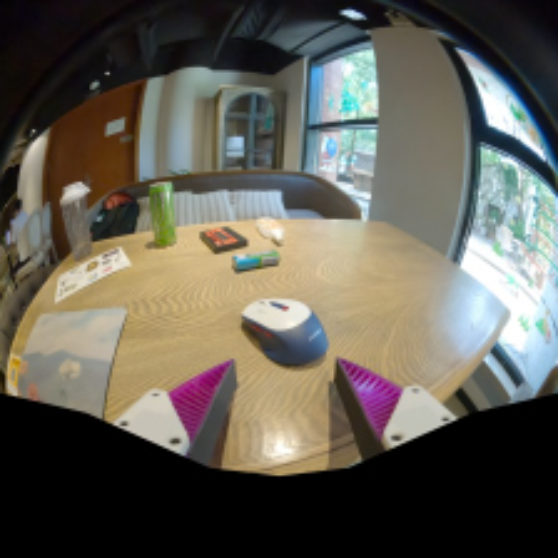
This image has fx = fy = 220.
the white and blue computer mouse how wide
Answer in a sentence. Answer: I'd estimate 2.6in.
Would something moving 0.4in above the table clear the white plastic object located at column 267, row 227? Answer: no
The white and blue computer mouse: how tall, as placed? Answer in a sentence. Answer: It stands 1.4in high.
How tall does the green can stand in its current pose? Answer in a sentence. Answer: It stands 5.6in high.
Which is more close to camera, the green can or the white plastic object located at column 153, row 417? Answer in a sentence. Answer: It looks like the white plastic object is nearer.
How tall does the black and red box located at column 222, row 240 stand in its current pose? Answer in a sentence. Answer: It's 0.7in tall.
